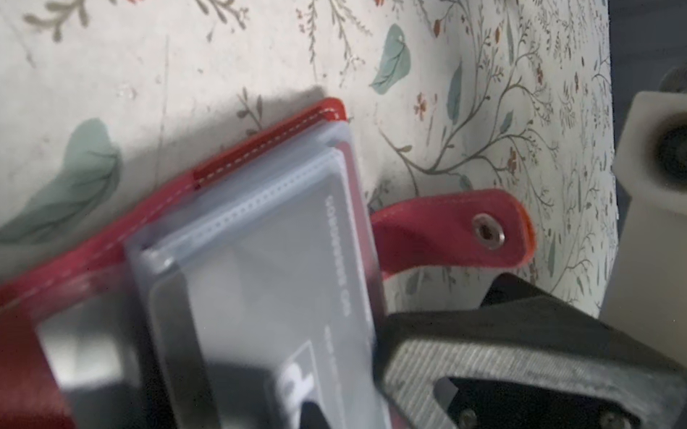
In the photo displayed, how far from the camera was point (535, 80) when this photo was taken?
350mm

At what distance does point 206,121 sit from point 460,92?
159mm

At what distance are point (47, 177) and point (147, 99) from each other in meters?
0.025

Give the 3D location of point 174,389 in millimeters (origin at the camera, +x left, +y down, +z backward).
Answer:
(28, 27, -79)

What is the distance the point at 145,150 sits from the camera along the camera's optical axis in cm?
9.1

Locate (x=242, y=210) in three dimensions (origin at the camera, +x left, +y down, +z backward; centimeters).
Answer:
(1.9, -0.1, -8.9)

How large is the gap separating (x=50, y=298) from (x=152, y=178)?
30mm

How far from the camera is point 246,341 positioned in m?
0.091

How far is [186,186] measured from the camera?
9.7 centimetres

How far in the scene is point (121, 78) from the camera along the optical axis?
85mm

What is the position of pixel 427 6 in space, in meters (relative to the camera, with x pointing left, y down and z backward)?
(-0.033, -0.080, -0.204)

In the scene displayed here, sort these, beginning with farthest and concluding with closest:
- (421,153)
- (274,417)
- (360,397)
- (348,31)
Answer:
(421,153), (348,31), (360,397), (274,417)

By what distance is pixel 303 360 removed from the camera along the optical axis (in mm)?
105

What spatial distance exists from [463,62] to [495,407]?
14.3cm

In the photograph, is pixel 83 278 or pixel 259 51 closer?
pixel 83 278

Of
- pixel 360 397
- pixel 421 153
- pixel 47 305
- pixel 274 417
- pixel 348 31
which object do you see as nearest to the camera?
pixel 47 305

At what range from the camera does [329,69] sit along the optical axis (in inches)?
5.71

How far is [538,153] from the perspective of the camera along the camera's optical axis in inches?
14.09

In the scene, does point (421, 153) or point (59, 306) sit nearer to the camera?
point (59, 306)

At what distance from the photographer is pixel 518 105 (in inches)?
12.49

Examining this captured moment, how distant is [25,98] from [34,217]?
19mm

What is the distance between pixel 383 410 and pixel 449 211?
0.052 m

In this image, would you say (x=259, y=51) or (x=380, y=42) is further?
(x=380, y=42)
